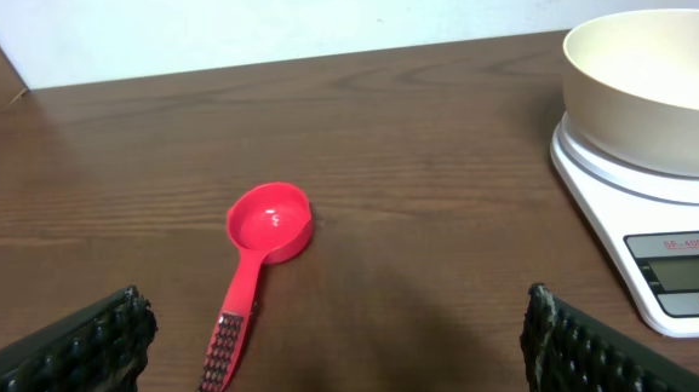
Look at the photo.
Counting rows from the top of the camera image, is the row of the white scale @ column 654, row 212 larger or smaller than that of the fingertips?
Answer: Smaller
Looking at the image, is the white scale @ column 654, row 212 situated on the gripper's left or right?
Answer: Right
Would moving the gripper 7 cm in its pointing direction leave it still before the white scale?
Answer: Yes
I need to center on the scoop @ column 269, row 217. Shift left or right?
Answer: Left
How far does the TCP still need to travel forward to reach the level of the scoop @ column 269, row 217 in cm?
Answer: Approx. 20.7 cm
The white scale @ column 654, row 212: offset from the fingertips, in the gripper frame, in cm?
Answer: Right by 21.4 cm / down by 6.7 cm / forward by 15.8 cm
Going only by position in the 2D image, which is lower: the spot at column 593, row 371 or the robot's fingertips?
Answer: The spot at column 593, row 371
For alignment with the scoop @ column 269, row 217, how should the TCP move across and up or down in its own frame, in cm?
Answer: Left by 5.9 cm / down by 10.1 cm
